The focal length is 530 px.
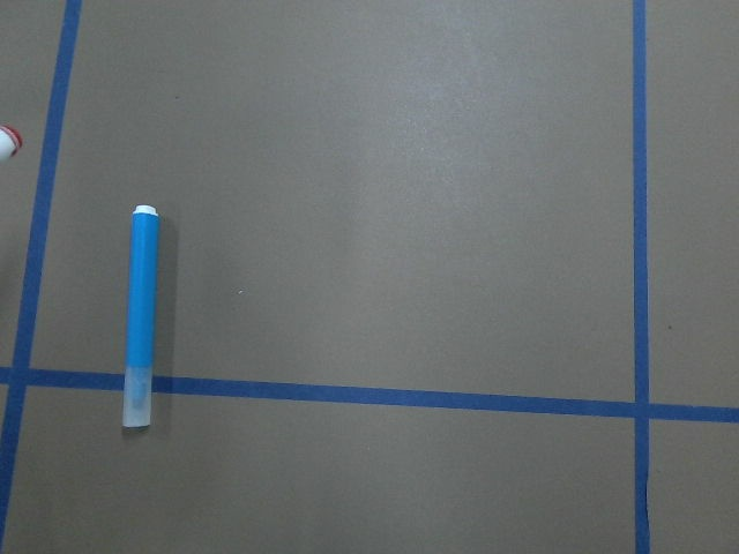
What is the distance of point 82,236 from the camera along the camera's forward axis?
0.33m

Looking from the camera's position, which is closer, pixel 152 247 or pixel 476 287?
pixel 152 247

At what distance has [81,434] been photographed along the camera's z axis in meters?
0.32

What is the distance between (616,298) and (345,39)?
25.7 cm

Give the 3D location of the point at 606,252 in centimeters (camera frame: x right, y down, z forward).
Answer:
(16.3, -1.6, 36.7)

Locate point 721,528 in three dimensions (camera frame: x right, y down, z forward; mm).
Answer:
(230, 166, 347)

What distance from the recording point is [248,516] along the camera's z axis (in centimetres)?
31.9

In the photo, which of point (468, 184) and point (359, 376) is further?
point (468, 184)

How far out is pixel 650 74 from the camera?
15.35 inches

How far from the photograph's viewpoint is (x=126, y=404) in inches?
12.27

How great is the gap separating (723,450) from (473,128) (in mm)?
274

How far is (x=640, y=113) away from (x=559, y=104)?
6.1cm

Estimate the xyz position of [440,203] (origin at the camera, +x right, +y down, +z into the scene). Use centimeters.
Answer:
(4.8, -4.8, 35.9)

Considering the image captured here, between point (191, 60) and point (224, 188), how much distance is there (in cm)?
9.2

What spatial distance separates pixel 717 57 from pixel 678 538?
345 millimetres

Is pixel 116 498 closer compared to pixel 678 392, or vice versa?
pixel 116 498

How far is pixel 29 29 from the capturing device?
1.141ft

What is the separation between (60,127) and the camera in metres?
0.34

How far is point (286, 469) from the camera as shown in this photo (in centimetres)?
32.5

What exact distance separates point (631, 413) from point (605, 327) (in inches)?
2.31

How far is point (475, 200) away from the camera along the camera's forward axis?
1.188 feet
